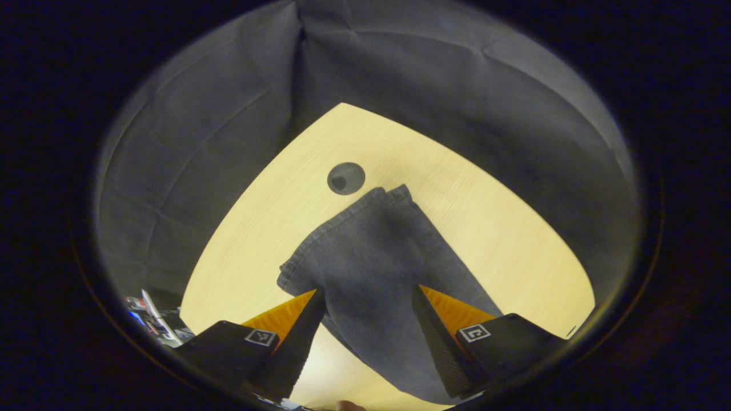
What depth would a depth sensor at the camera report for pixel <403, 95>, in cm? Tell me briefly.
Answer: 42.6 cm from the camera.
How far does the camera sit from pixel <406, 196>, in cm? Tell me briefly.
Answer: 28.9 cm.
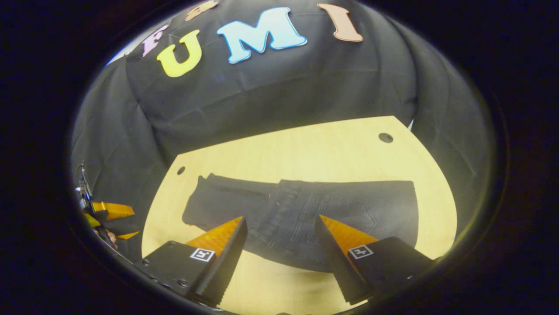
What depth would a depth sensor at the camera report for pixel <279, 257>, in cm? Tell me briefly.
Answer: 18.7 cm from the camera.
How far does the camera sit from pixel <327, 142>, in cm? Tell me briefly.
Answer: 40.2 cm.
